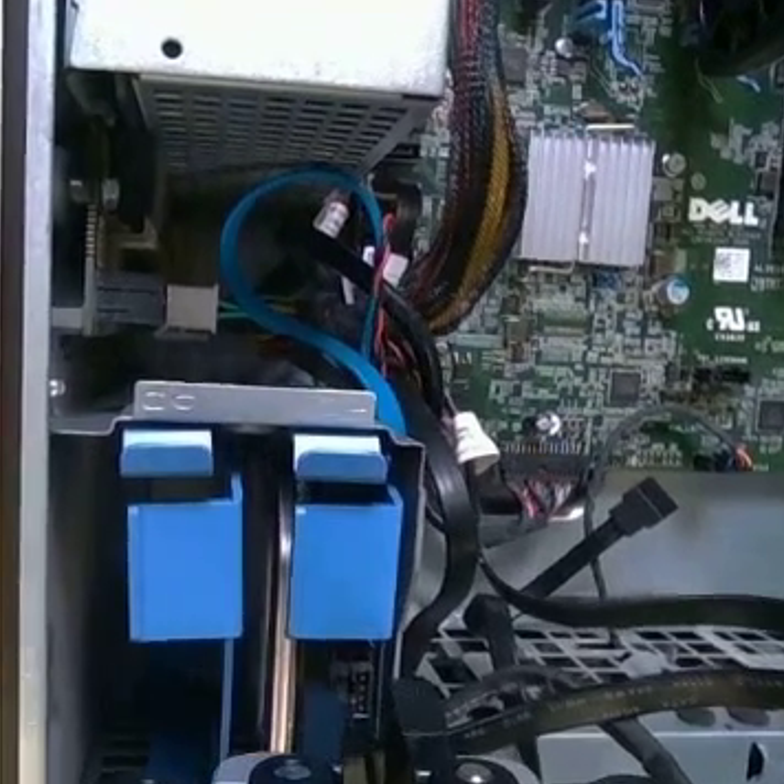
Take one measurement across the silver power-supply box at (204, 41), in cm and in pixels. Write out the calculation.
Physical size ≈ 6.1 cm
Edge pixels: (71, 41), (445, 41)
Size in the image = 445 - 71 = 374 px
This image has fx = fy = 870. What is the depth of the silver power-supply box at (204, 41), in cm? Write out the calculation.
Depth = focal length × physical size / size in the image = 870 × 6.1 / 374 = 14.2 cm
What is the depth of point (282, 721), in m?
0.175
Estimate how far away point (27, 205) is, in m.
0.137
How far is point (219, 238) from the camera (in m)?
0.226
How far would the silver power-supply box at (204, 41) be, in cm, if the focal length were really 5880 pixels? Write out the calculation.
Depth = focal length × physical size / size in the image = 5880 × 6.1 / 374 = 95.9 cm
